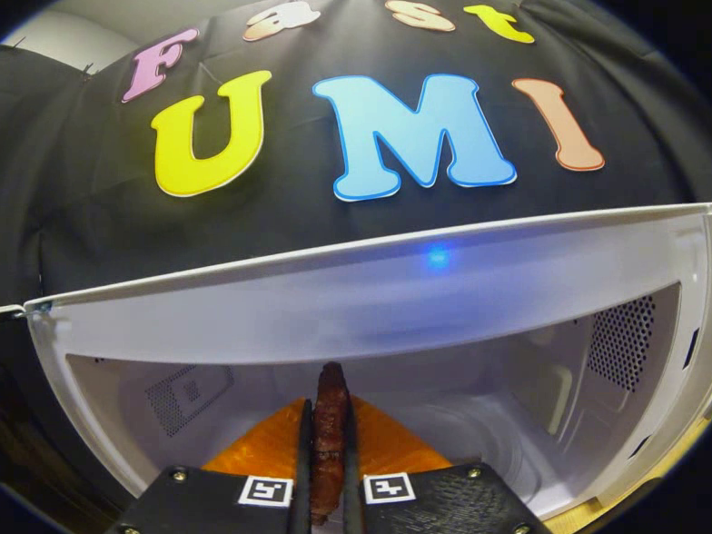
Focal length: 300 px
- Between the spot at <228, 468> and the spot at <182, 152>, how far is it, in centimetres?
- About 65.7 cm.
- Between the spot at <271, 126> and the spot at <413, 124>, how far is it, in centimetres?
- About 26.4 cm.
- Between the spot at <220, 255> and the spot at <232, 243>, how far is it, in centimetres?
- About 3.4 cm.
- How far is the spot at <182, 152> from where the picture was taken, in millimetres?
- About 511 mm.
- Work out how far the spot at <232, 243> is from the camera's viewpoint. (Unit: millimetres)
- About 491 mm.
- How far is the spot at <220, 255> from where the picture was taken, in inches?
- About 19.3 in.
